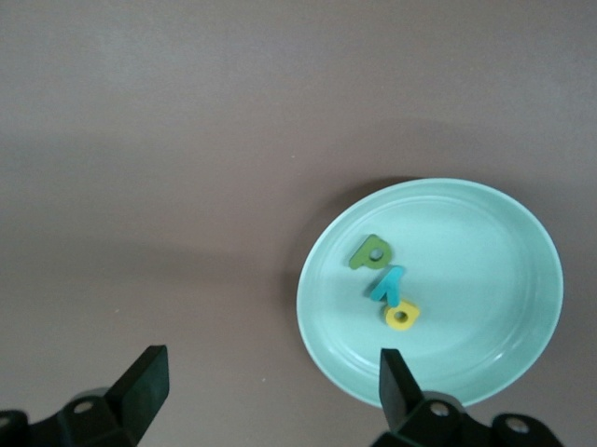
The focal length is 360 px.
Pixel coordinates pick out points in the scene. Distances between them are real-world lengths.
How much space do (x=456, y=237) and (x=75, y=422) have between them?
0.857 feet

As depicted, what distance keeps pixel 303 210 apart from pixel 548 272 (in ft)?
0.62

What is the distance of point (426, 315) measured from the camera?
0.30 m

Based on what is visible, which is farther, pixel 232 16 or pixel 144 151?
pixel 144 151

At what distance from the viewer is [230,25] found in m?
0.25

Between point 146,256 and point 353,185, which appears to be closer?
point 353,185

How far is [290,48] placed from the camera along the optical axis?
0.836 feet

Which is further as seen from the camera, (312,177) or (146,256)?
(146,256)

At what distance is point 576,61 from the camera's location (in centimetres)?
24.5

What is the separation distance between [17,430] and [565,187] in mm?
335

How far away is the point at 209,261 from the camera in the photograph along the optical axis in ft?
1.00

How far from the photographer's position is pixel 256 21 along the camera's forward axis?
251 mm

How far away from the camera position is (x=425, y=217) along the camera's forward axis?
276mm

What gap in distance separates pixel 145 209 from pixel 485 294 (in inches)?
11.25

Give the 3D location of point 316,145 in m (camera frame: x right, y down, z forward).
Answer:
(0.012, -0.060, 0.272)

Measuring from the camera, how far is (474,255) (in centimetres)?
28.3

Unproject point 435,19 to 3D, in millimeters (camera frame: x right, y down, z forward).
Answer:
(91, -141, 244)

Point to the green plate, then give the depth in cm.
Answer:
(485, 243), 27.8 cm
